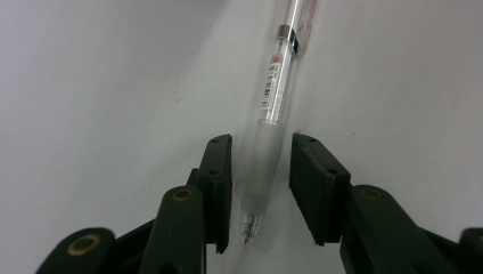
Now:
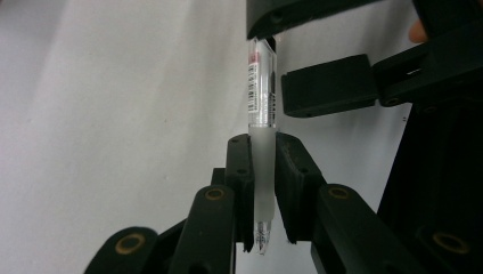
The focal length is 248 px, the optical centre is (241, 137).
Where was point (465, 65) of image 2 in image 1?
moved
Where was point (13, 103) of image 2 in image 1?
[161, 77]
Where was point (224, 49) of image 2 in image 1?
[445, 56]
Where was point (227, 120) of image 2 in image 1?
[433, 149]
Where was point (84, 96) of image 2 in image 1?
[252, 84]
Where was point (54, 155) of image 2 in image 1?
[199, 153]
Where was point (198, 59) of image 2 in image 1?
[407, 63]
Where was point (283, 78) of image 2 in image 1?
moved
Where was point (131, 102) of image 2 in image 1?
[311, 102]
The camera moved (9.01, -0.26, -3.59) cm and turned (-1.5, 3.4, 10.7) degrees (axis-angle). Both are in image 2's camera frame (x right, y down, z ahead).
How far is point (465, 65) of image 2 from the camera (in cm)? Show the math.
Match in image 1: it moved, so can't triangulate
Depth by eye: about 9.1 cm
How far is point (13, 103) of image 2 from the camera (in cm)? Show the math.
Match in image 1: (161, 77)
Lens distortion: small
Without the rotation = (161, 77) rotated by (1.5, -3.4, -10.7) degrees = (133, 86)
Parallax in x = 133 - 13 = 120 px
Pixels from centre = 133 - 241 = -108 px
Depth = (focal length * move right - pixels from centre * move ahead) / parallax = (248 * 9.01 - (-108) * (-3.59)) / 120 = (2234.48 - 387.72) / 120 = 1846.76 / 120 = 15.4 cm
